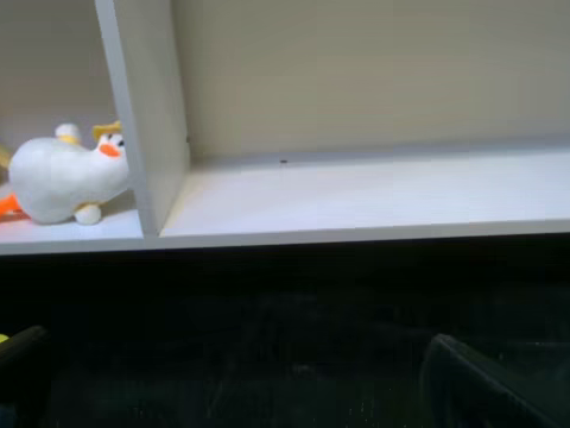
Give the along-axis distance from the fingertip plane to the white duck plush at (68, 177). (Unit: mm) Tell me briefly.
Approx. 228 mm.
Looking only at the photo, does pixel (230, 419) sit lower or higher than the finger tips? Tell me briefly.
In the photo, pixel (230, 419) appears lower than the finger tips.
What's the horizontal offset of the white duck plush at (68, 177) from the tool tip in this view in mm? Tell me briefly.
Roughly 148 mm to the left.
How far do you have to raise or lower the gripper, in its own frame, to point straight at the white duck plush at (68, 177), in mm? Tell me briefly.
Move the gripper 52 mm down.
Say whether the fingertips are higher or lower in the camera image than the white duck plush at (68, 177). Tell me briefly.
In the camera image, the fingertips appear lower than the white duck plush at (68, 177).
